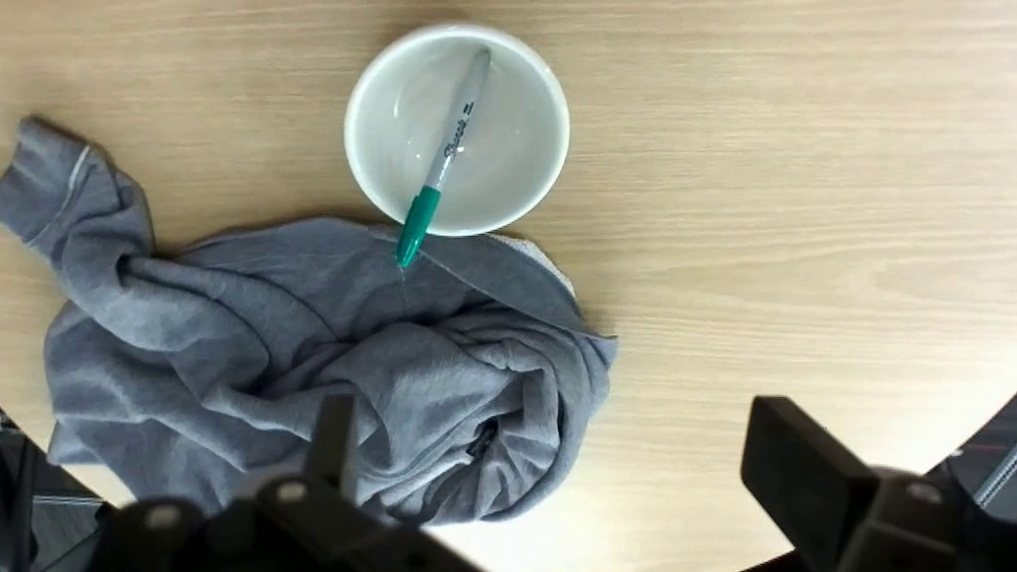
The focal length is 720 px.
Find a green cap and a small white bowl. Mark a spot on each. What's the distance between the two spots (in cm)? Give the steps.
Green cap: pixel (423, 208), depth ≈ 44.7 cm
Small white bowl: pixel (510, 162), depth ≈ 47.1 cm
Gap across the image ≈ 6.7 cm
Depth gap = 47.1 - 44.7 = 2.4 cm
Straight-line distance = √(gap across the image² + depth gap²) = √(6.7² + 2.4²) = 7.1 cm
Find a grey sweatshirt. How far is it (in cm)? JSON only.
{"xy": [204, 341], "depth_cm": 55.9}
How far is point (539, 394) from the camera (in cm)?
51.8
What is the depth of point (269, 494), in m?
0.114
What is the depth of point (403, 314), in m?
0.560
